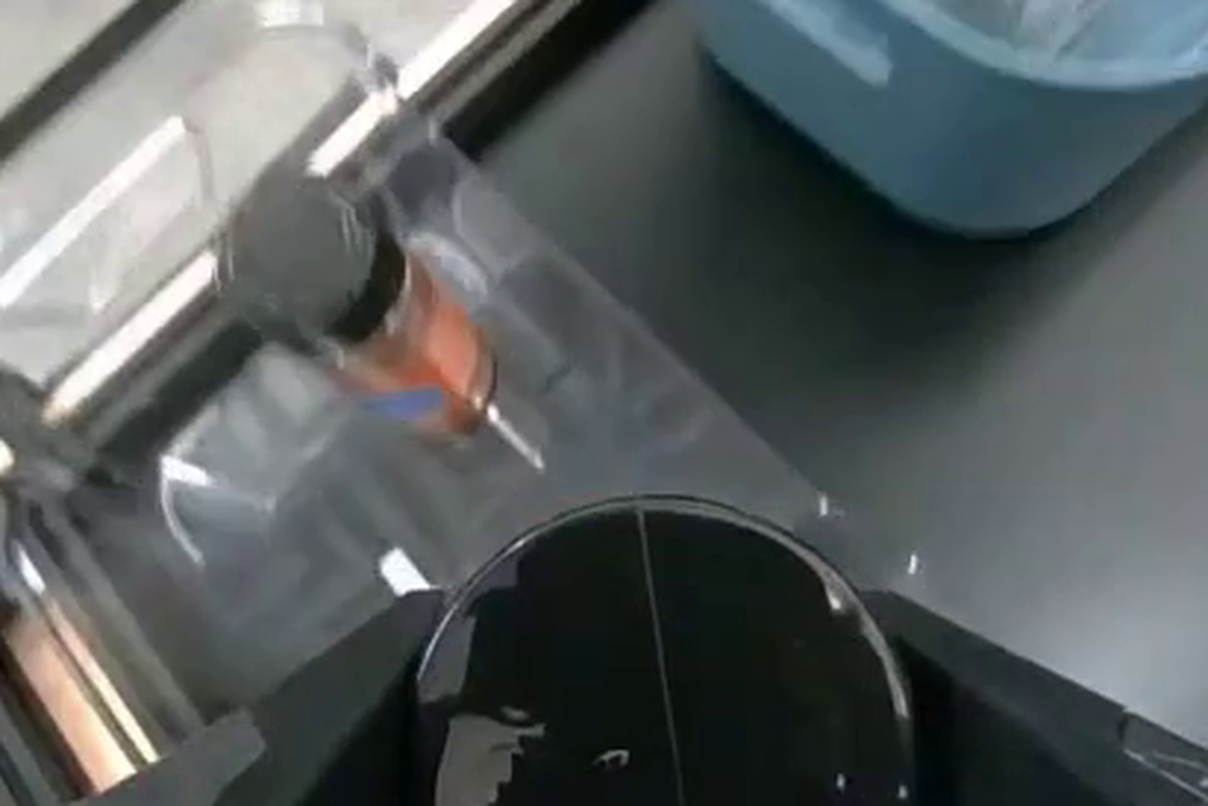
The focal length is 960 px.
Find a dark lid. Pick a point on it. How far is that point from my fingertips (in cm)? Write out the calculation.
Where the fingertips would meet: pixel (655, 631), depth ≈ 11.0 cm
Dark lid: pixel (659, 769), depth ≈ 8.6 cm
Ahead = object depth - fingertip depth = 8.6 - 11.0 = -2.4 cm
Right of the fingertips ≈ -0.2 cm
Down from the fingertips ≈ 0.8 cm
Distance = √(ahead² + right² + down²) = √((-2.4)² + (-0.2)² + 0.8²) = 2.5 cm
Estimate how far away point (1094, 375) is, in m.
0.292
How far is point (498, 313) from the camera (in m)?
0.333
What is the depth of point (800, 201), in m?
0.322
